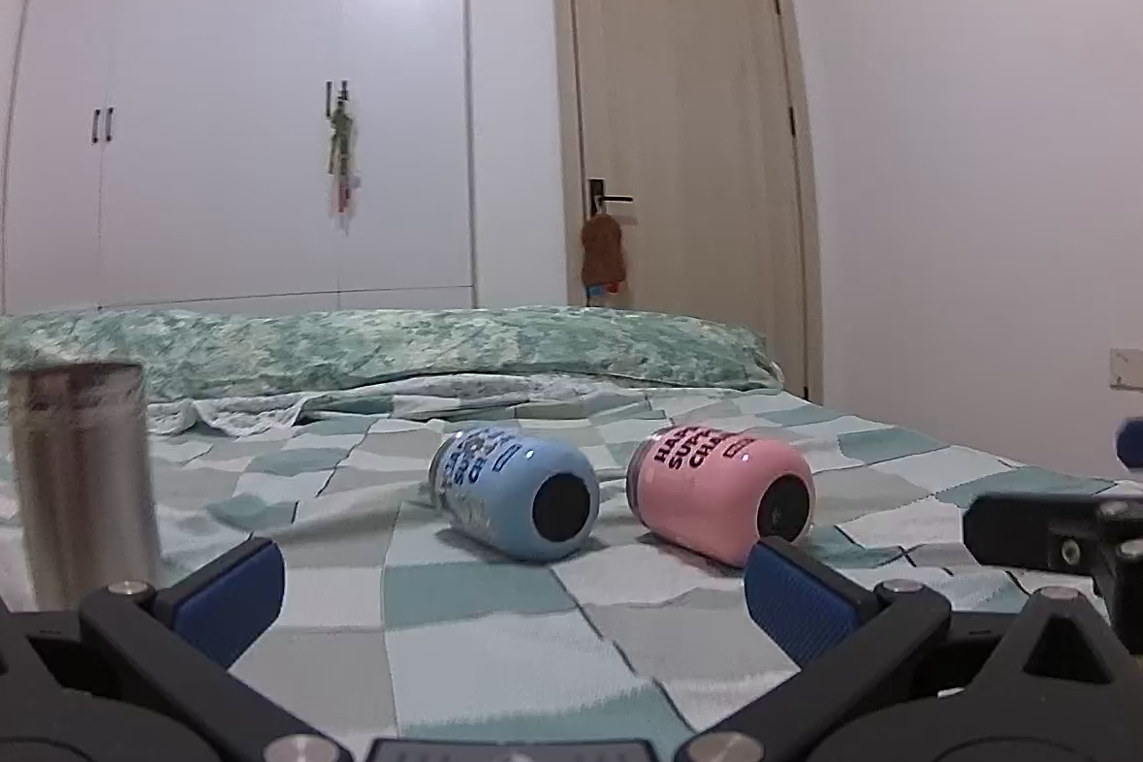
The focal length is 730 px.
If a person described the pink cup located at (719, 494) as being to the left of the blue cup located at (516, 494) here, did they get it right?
No.
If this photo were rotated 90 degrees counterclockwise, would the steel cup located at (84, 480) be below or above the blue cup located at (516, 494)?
Below.
